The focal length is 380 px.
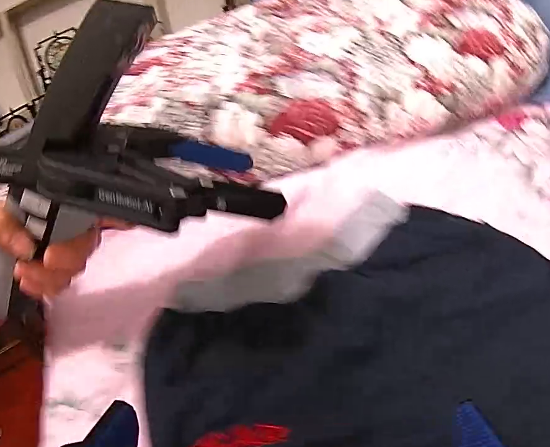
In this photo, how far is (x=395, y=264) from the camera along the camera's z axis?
0.889 feet

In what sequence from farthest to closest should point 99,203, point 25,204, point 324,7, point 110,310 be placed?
point 324,7 > point 110,310 > point 25,204 > point 99,203

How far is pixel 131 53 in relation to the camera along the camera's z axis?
0.559ft

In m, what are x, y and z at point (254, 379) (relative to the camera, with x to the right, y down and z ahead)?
(-0.013, 0.093, 0.216)

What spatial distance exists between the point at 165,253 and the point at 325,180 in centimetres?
18.8

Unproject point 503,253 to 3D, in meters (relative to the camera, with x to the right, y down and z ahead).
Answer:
(0.178, 0.017, 0.261)

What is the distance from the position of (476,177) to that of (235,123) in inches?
10.64

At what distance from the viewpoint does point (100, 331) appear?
0.919 feet

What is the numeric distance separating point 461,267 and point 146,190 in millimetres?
221

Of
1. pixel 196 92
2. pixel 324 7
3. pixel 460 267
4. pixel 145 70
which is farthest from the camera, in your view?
pixel 324 7

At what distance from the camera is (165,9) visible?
6.300 feet

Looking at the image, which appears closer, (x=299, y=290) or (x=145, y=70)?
(x=299, y=290)

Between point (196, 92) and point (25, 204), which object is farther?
point (196, 92)

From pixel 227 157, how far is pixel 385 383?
0.194m

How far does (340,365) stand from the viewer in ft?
0.721

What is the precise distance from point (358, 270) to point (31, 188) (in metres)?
0.219

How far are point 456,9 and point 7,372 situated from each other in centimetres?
196.0

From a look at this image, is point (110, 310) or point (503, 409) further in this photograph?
point (110, 310)

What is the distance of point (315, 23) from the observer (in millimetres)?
540

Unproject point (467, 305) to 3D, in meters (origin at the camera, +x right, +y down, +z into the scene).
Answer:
(0.130, 0.051, 0.230)

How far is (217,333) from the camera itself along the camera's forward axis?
24.4cm

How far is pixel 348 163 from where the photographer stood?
0.440 m

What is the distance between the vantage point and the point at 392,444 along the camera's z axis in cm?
17.1
